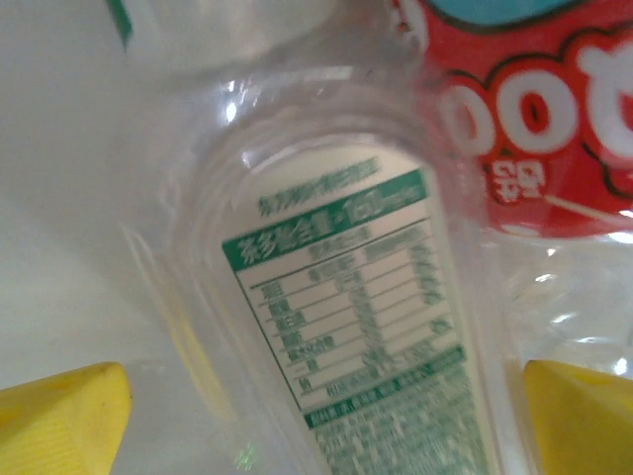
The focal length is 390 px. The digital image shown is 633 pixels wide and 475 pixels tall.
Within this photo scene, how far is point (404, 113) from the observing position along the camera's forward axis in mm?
107

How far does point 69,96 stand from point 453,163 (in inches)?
4.02

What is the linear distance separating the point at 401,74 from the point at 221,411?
112 mm

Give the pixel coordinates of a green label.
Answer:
(346,296)

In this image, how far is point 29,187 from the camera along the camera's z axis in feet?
0.314

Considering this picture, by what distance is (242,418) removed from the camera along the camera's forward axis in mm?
121

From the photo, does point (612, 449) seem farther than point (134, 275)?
No

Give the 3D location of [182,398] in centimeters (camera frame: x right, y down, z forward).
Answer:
(-4.0, 4.8, 11.5)

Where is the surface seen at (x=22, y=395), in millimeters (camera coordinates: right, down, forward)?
(-57, 31, 75)

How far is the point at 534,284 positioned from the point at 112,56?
0.461ft

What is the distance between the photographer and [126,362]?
11.0 cm

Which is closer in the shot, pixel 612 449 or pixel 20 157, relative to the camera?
pixel 612 449

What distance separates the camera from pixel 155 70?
0.313ft

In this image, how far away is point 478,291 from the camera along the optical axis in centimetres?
12.3

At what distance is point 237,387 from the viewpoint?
0.118m

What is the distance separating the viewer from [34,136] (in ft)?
0.306

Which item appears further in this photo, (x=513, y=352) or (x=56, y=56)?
(x=513, y=352)

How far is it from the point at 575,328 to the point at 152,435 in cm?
14.6
